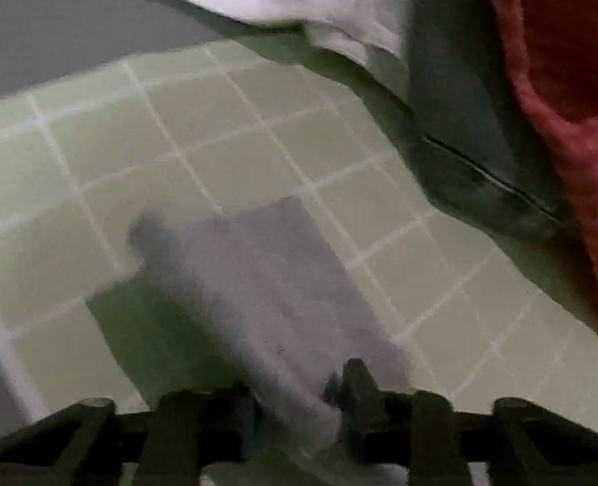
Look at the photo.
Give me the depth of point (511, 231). Approx. 27cm
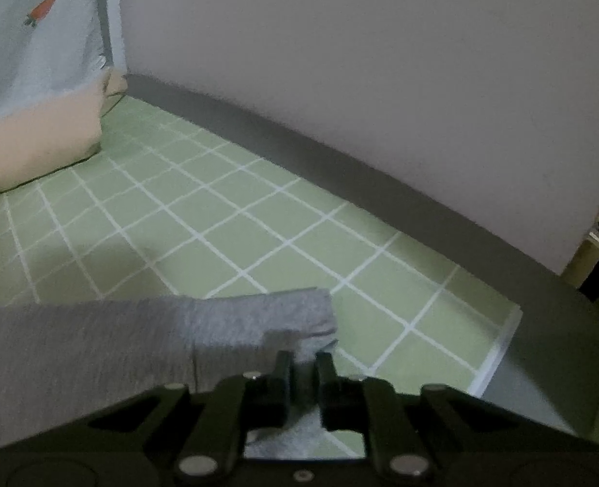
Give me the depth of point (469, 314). Approx. 19cm
